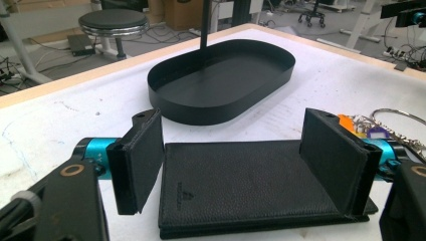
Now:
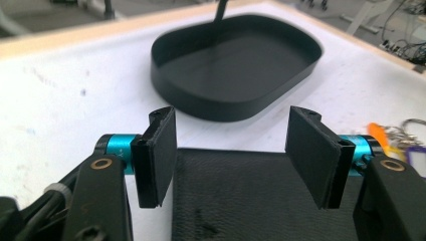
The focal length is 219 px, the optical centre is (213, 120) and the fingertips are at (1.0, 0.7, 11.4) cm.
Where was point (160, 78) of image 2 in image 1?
[156, 98]
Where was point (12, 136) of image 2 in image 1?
[48, 146]
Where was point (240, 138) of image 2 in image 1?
[221, 135]
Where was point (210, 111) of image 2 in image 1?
[195, 117]
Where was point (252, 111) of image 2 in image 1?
[231, 115]
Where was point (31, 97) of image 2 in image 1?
[60, 120]
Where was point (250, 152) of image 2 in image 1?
[231, 142]
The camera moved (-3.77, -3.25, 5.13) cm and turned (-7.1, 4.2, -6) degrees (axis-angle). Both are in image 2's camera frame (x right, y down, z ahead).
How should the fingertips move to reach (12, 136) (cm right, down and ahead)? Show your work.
Same point in image 1: (48, 146)
Lens distortion: small
Corrected for the turn = (48, 146) rotated by (7.1, -4.2, 6) degrees = (21, 100)
Shift in y = 100 - 136 = -36 px
Pixels from centre = 100 - 120 = -20 px
Depth = (focal length * move down - pixels from centre * move ahead) / shift = (219 * (-3.25) - (-20) * 5.13) / (-36) = (-711.75 - (-102.6)) / (-36) = -609.15 / (-36) = 16.9 cm
Right of the camera ~ -15.7 cm
Down from the camera ~ 1.2 cm
From the fingertips = (right, down, depth) - fingertips = (-15.7, 1.2, 16.9) - (1.0, 0.7, 11.4) = (-16.7, 0.5, 5.5) cm
Between the fingers? no
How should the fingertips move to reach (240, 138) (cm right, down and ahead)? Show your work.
Same point in image 1: (221, 135)
Lens distortion: small
Corrected for the turn = (221, 135) rotated by (7.1, -4.2, 6) degrees = (205, 108)
Shift in x = 205 - 240 = -35 px
Pixels from centre = 205 - 213 = -8 px
Depth = (focal length * move right - pixels from centre * move ahead) / shift = (219 * (-3.77) - (-8) * 5.13) / (-35) = (-825.63 - (-41.04)) / (-35) = -784.59 / (-35) = 22.4 cm
Right of the camera = (x - centre x) * depth / focal length = (240 - 213) * 22.4 / 219 = 2.8 cm
Down from the camera = (y - centre y) * depth / focal length = (138 - 120) * 22.4 / 219 = 1.8 cm
From the fingertips = (right, down, depth) - fingertips = (2.8, 1.8, 22.4) - (1.0, 0.7, 11.4) = (1.8, 1.1, 11.0) cm
Between the fingers? no
